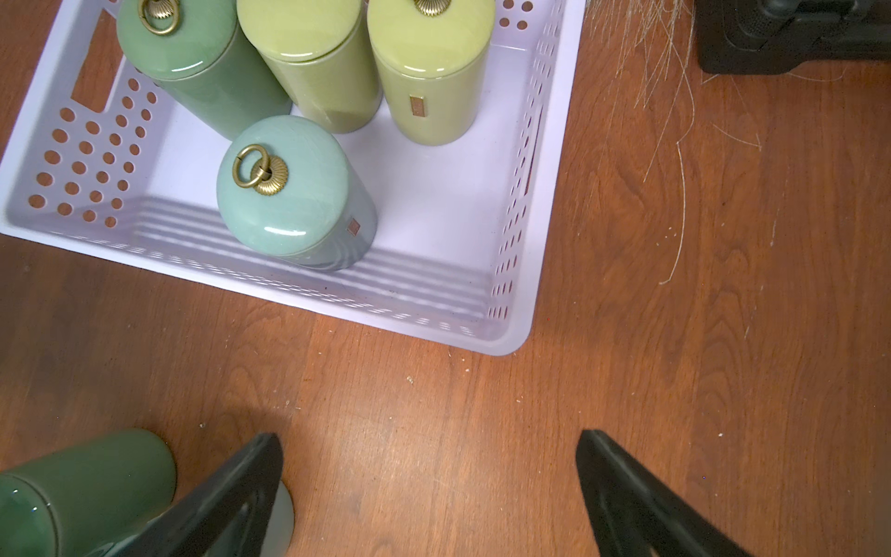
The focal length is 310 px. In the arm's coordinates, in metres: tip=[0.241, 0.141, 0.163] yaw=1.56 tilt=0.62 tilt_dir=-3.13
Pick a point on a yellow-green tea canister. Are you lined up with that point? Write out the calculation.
Yellow-green tea canister: pixel (431, 37)
Going straight down, the gripper lands at: (438, 375)
Error right in the picture ≈ -0.005 m
Error up in the picture ≈ 0.191 m
Picture right, in the arm's axes = (cos(yaw), sin(yaw)) = (cos(1.56), sin(1.56)) = (0.011, 1.000)
Picture up, in the arm's axes = (-sin(yaw), cos(yaw)) = (-1.000, 0.011)
Move = error right × picture right + error up × picture up = -0.005 × (0.011, 1.000) + 0.191 × (-1.000, 0.011) = (-0.191, -0.003) m
Target = tip + move = (0.241, 0.141) + (-0.191, -0.003) = (0.050, 0.138) m
Length of the move = √((-0.191)² + (-0.003)²) = 0.191 m
Lined up (within 0.02 m)? 0.191 ≥ 0.02, so no
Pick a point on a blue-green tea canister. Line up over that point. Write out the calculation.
Blue-green tea canister: pixel (295, 204)
Going straight down, the gripper lands at: (438, 375)
Error right in the picture ≈ -0.079 m
Error up in the picture ≈ 0.097 m
Picture right, in the arm's axes = (cos(yaw), sin(yaw)) = (cos(1.56), sin(1.56)) = (0.011, 1.000)
Picture up, in the arm's axes = (-sin(yaw), cos(yaw)) = (-1.000, 0.011)
Move = error right × picture right + error up × picture up = -0.079 × (0.011, 1.000) + 0.097 × (-1.000, 0.011) = (-0.098, -0.078) m
Target = tip + move = (0.241, 0.141) + (-0.098, -0.078) = (0.143, 0.063) m
Length of the move = √((-0.098)² + (-0.078)²) = 0.125 m
Already lined up (within 0.02 m)? 0.125 ≥ 0.02, so no
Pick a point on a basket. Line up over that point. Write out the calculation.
Basket: pixel (109, 177)
Going straight down, the gripper lands at: (438, 375)
Error right in the picture ≈ -0.260 m
Error up in the picture ≈ 0.141 m
Picture right, in the arm's axes = (cos(yaw), sin(yaw)) = (cos(1.56), sin(1.56)) = (0.011, 1.000)
Picture up, in the arm's axes = (-sin(yaw), cos(yaw)) = (-1.000, 0.011)
Move = error right × picture right + error up × picture up = -0.260 × (0.011, 1.000) + 0.141 × (-1.000, 0.011) = (-0.144, -0.258) m
Target = tip + move = (0.241, 0.141) + (-0.144, -0.258) = (0.097, -0.117) m
Length of the move = √((-0.144)² + (-0.258)²) = 0.295 m
Already lined up (within 0.02 m)? 0.295 ≥ 0.02, so no
